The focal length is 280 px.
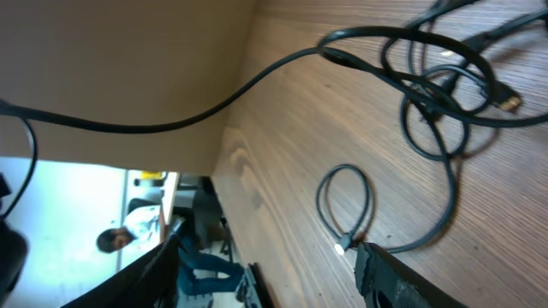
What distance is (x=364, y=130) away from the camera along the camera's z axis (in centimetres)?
35.5

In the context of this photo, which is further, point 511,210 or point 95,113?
point 95,113

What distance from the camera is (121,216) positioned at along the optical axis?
107.43 inches

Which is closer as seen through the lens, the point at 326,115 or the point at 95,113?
the point at 326,115

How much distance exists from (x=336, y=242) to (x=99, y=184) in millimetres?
2710

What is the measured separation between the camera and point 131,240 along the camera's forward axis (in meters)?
2.311

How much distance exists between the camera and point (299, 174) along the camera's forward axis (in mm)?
474

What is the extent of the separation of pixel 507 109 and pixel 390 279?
0.754ft

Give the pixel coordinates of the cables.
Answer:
(425, 85)

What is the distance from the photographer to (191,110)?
0.776 meters

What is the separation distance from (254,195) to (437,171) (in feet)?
1.358

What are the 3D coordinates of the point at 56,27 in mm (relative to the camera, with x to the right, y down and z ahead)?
(-467, -274, 599)

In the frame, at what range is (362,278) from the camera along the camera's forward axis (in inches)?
3.63

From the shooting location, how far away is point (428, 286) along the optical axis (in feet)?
0.211

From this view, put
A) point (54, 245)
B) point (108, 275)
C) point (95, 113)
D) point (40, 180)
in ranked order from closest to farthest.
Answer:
1. point (95, 113)
2. point (40, 180)
3. point (54, 245)
4. point (108, 275)

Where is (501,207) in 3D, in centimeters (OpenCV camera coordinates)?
(18.5, 4.3, 22.1)

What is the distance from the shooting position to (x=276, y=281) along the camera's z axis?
0.514 metres

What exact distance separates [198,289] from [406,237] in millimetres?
2319
